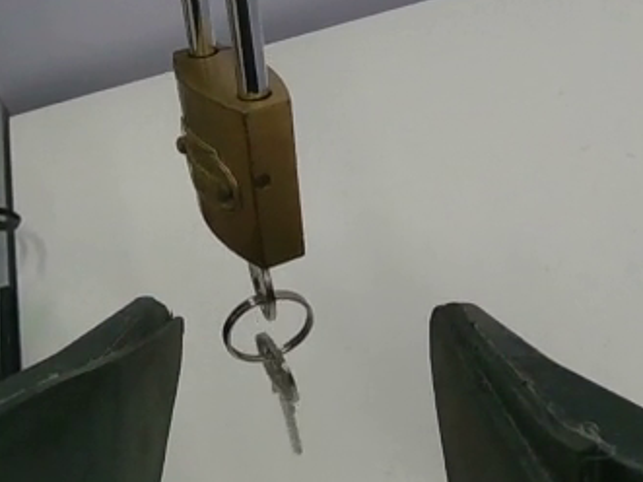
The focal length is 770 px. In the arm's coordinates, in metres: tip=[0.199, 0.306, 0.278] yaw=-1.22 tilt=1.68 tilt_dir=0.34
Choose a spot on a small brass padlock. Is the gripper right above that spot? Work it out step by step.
Small brass padlock: at (236, 140)
Spot straight below the gripper: (302, 316)
Gap right in the image: about -0.003 m
Gap up in the image: about -0.006 m (measured parallel to the ground, though from here the point appears above the landing spot)
Image right, in the arm's axes = (cos(yaw), sin(yaw)) = (cos(-1.22), sin(-1.22)) = (0.344, -0.939)
Image up, in the arm's axes = (-sin(yaw), cos(yaw)) = (0.939, 0.344)
Move = gap right * image right + gap up * image up = -0.003 * (0.344, -0.939) + (-0.006) * (0.939, 0.344) = (-0.007, 0.001) m
New position = tip + move = (0.199, 0.306) + (-0.007, 0.001) = (0.192, 0.307) m
Length of the move = sqrt((-0.007)^2 + 0.001^2) = 0.007 m
Lined up (within 0.02 m)? 0.007 < 0.02, so yes
